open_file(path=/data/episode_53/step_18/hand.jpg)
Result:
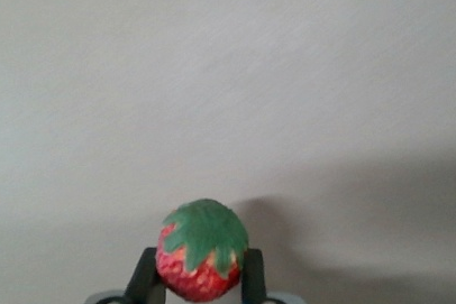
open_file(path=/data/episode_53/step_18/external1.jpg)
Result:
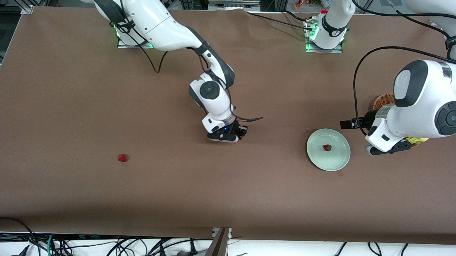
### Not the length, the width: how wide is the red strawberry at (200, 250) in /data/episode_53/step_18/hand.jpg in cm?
2.8 cm

